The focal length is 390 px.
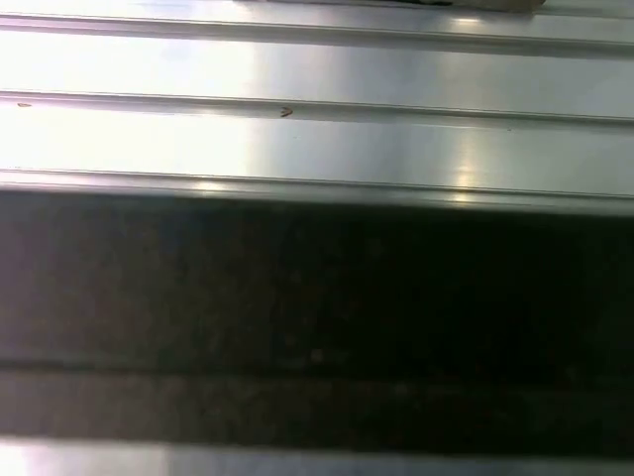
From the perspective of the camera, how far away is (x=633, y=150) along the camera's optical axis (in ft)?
0.66

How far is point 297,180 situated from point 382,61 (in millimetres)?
77

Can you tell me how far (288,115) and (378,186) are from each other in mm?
60

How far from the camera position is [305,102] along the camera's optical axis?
20.3cm

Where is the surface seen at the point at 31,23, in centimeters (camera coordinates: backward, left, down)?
(-20.1, 14.7, -11.3)

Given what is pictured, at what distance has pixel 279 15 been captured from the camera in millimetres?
202

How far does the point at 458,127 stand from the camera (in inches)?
8.03

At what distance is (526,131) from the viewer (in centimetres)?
20.3

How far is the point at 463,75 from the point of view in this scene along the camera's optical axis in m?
0.20

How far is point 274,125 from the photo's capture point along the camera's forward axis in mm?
204

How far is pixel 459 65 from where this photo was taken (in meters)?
0.20

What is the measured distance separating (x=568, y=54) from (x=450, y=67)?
6.3 cm

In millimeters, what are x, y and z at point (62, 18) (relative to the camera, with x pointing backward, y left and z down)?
(-202, 130, -116)

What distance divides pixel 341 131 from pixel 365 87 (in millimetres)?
26

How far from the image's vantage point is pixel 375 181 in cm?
20.0

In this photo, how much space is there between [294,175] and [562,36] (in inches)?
6.18

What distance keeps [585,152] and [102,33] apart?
0.26 meters

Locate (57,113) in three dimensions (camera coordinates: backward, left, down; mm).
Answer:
(-202, 133, -67)
